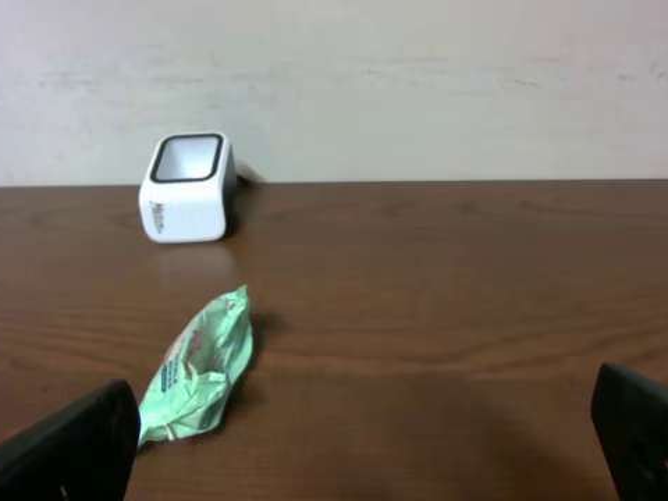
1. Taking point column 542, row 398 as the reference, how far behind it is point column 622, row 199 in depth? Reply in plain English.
by 227 millimetres
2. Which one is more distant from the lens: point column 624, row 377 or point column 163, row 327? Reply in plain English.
It would be point column 163, row 327.
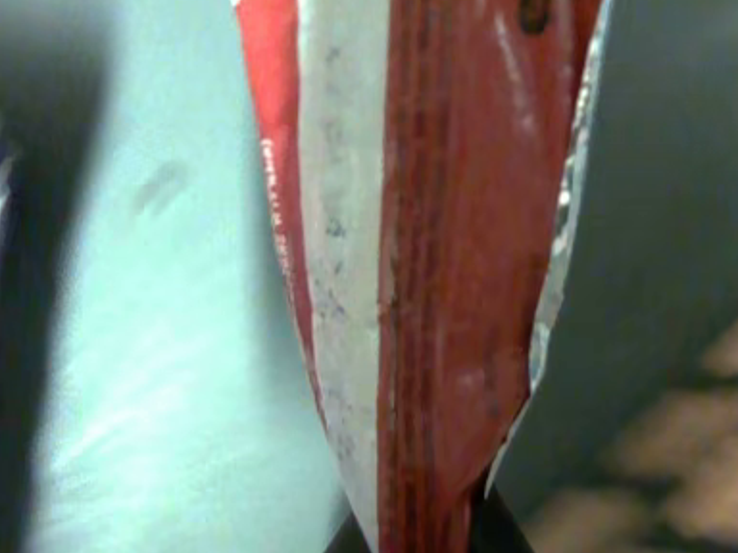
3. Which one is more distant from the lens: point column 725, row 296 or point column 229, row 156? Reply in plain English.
It would be point column 725, row 296.
